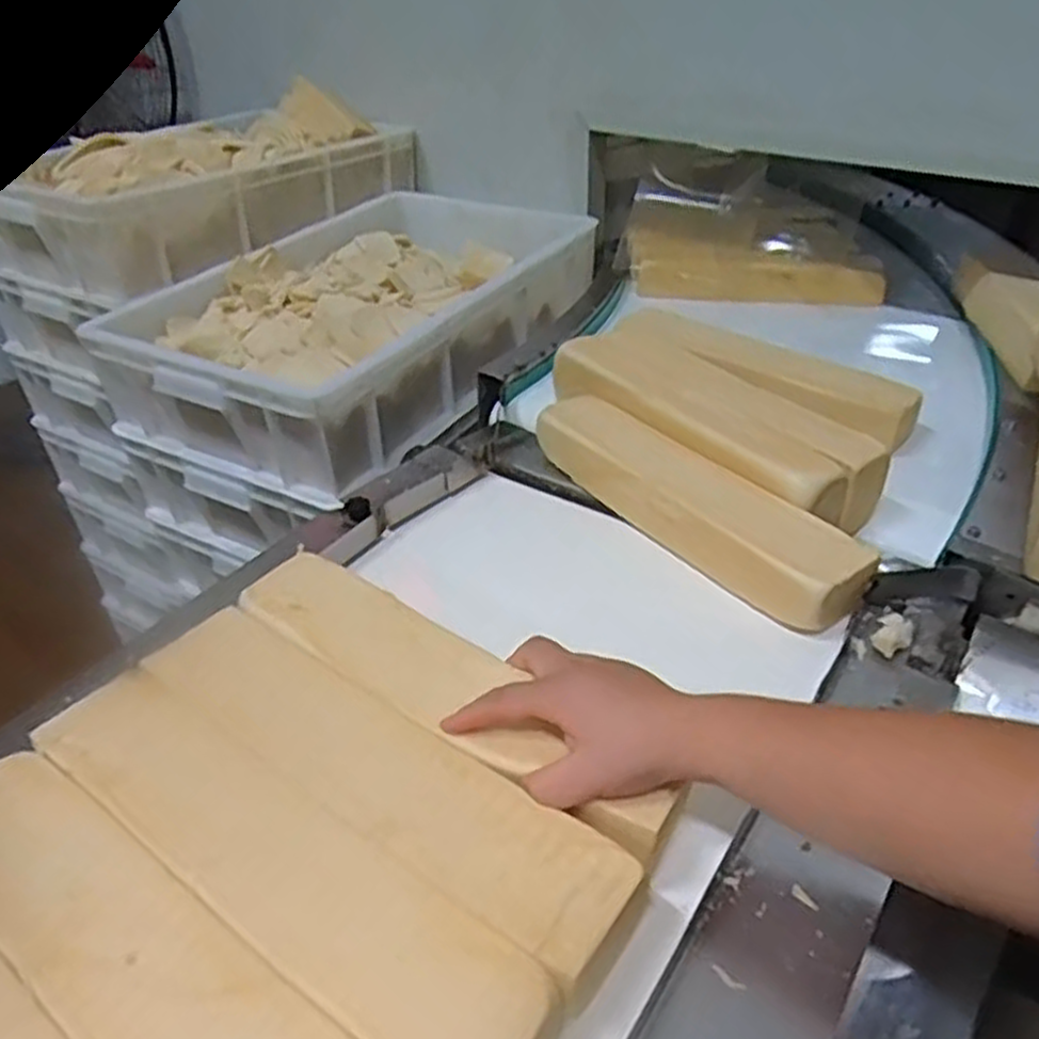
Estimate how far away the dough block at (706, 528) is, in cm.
76.1
